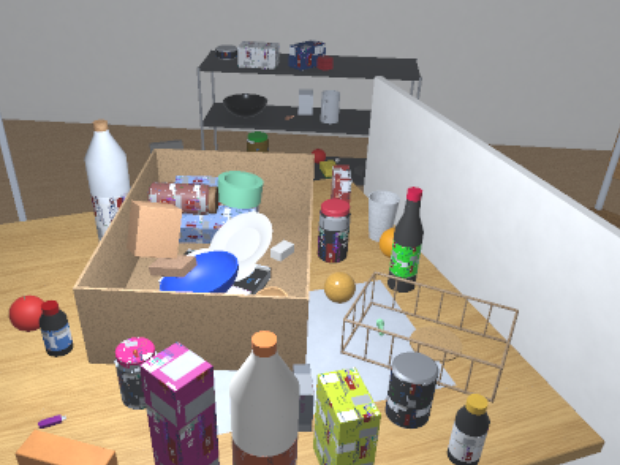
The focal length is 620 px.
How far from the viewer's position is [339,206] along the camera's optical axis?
138.5 cm

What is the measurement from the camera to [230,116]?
7.984 feet

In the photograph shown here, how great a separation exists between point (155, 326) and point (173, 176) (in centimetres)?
60.2

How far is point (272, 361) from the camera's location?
724 mm

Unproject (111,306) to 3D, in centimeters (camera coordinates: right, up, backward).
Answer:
(-34.2, -12.7, -104.3)

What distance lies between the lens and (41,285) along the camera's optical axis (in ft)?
4.31

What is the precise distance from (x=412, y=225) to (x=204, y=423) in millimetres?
614

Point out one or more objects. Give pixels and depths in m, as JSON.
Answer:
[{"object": "cup", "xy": [381, 212], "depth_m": 1.474}, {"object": "box", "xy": [154, 230], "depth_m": 1.152}, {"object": "jar", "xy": [185, 196], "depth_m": 1.352}, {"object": "bottle", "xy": [54, 329], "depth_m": 1.092}]

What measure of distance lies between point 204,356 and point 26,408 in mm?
312

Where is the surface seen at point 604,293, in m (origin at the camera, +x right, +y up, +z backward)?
(0.492, -0.103, -1.058)

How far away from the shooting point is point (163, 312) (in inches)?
41.25

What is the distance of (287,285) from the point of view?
1345 mm

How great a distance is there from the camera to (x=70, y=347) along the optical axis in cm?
113.4

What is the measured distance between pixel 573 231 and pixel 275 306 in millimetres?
536

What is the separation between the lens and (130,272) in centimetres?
134.7
